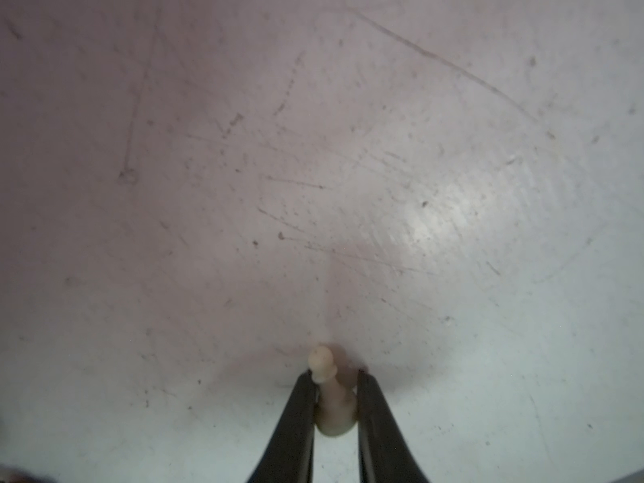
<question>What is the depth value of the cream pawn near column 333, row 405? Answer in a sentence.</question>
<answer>The scene depth at the cream pawn near column 333, row 405 is 9.0 cm.</answer>
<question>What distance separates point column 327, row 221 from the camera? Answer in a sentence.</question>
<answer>The photo places point column 327, row 221 at a depth of 7.8 cm.</answer>
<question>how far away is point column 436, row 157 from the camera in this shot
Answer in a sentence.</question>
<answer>The camera is separated from point column 436, row 157 by 7.1 cm.</answer>
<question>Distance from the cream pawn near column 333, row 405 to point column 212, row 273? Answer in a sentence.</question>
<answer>Going straight from point column 212, row 273 to the cream pawn near column 333, row 405 covers 5.6 cm.</answer>
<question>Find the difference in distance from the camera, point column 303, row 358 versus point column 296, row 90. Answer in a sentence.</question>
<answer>The distance from the camera to point column 303, row 358 exceeds that to point column 296, row 90 by 2.7 cm.</answer>
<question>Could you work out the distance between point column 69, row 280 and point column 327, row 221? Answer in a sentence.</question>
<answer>As the crow flies, point column 69, row 280 to point column 327, row 221 is 7.9 cm.</answer>
